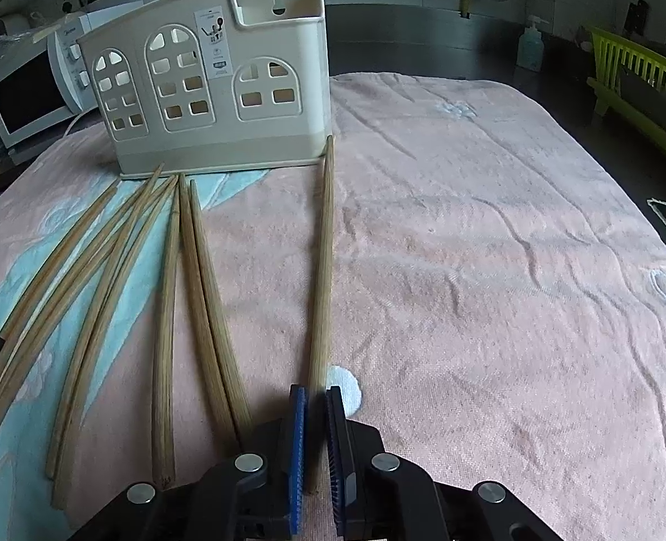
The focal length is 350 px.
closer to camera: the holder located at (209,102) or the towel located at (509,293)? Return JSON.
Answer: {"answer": "towel"}
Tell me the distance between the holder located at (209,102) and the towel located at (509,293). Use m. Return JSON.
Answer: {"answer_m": 0.222}
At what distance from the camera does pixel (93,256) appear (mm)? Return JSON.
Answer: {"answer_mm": 195}
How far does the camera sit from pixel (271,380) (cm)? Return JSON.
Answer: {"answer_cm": 13.1}
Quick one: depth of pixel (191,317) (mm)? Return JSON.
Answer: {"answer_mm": 156}
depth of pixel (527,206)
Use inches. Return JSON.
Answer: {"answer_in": 8.0}
